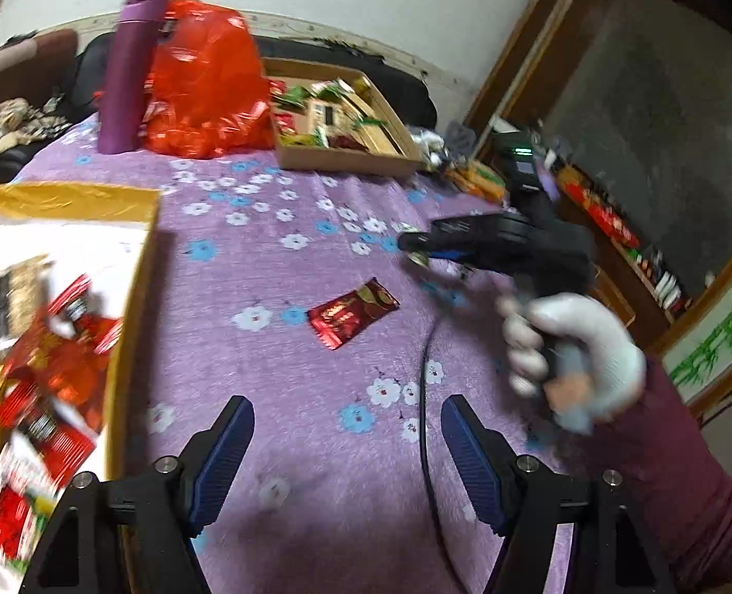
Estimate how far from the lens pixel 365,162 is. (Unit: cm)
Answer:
39.7 centimeters, roughly.
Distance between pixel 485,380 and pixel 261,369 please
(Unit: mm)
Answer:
Roughly 192 millimeters in a straight line.
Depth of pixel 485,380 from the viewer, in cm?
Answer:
The camera is 26.7 centimeters from pixel 485,380.
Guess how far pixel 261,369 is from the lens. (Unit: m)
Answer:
About 0.194 meters from the camera.
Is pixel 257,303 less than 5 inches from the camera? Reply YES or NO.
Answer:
NO
